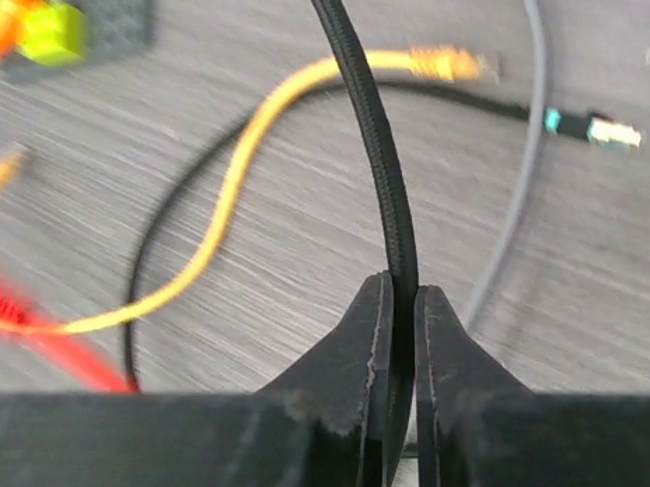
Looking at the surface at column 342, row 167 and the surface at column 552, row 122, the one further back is the surface at column 342, row 167.
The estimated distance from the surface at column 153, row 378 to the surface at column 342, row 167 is 16.9 centimeters.
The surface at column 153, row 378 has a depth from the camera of 37.5 centimeters.
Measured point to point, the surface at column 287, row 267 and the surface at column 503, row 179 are 12.7 centimeters apart.
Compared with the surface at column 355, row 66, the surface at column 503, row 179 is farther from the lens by 14.0 centimeters.
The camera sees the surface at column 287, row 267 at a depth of 33.8 centimeters.
